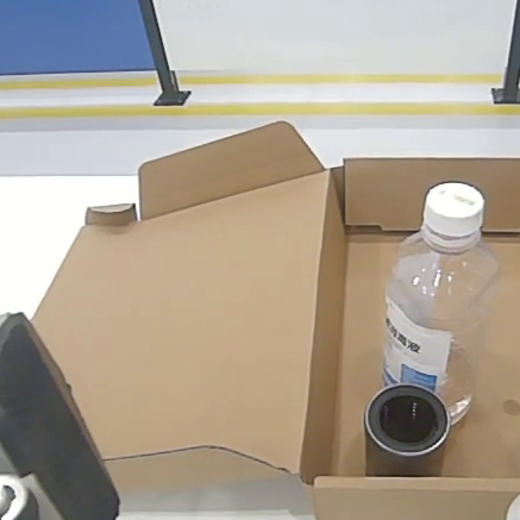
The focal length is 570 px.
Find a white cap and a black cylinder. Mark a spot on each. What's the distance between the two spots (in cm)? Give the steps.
White cap: at (453, 207), depth ~ 28.8 cm
Black cylinder: at (406, 426), depth ~ 35.1 cm
Gap in the image plane ~ 12.3 cm
Depth gap = 35.1 - 28.8 = 6.3 cm
Straight-line distance = sqrt(gap in the image plane**2 + depth gap**2) = sqrt(12.3**2 + 6.3**2) = 13.8 cm
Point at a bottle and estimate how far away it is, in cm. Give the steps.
Position in the image: (443, 277)
Edges: (387, 288), (488, 310)
Size in pixels = sqrt((488 - 387)**2 + (310 - 288)**2) = 103 px
Actual size ~ 5.9 cm
Distance = focal length * actual size / size in pixels = 570 * 5.9 / 103 = 32.7 cm
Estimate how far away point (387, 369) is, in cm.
37.7
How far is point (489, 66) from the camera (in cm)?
232.3
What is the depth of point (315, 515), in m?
0.350
